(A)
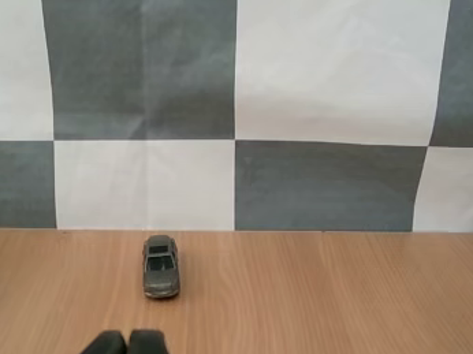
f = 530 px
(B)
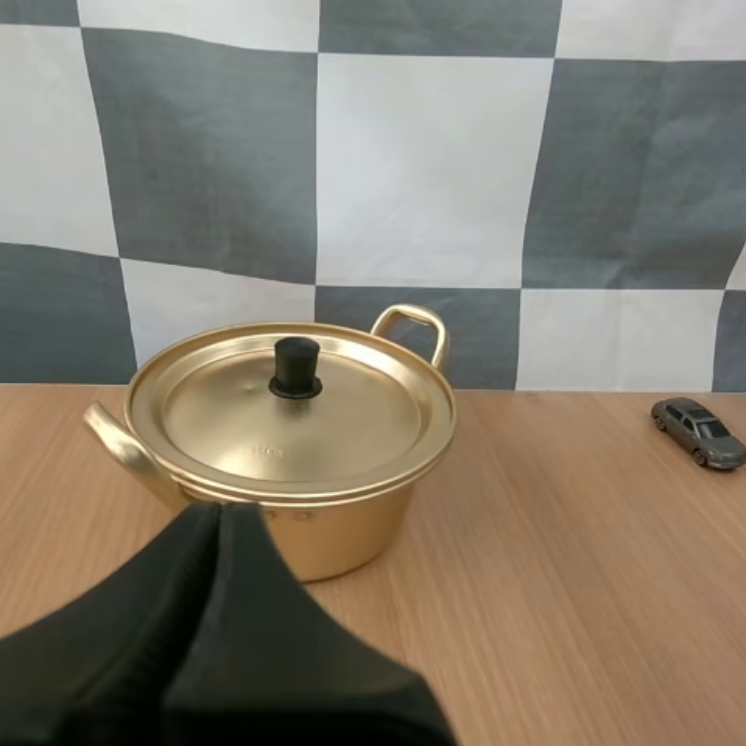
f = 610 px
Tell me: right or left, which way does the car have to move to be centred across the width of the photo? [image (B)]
Left.
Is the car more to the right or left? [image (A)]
Left.
